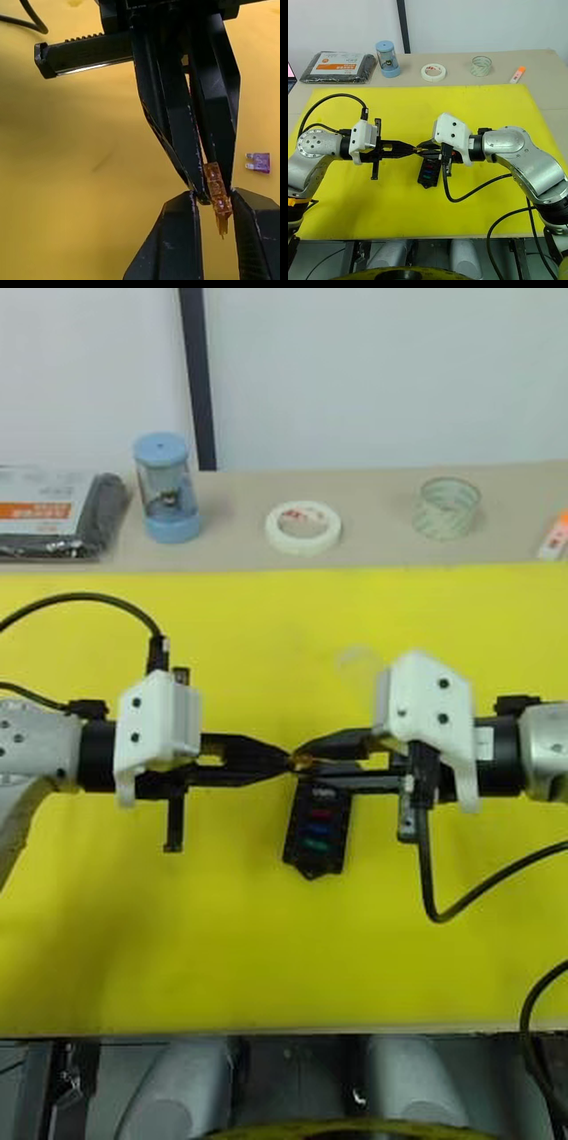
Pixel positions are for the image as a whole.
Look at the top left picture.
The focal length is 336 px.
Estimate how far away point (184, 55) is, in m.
0.127
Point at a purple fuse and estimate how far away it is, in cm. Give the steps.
Location: (258, 165)
Opposite edges: (246, 163), (270, 163)
Apparent size = 270 - 246 = 24 px
Physical size ~ 1.7 cm
Depth = focal length * physical size / apparent size = 336 * 1.7 / 24 = 23.8 cm
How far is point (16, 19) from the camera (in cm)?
31.2
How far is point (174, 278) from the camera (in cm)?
6.3
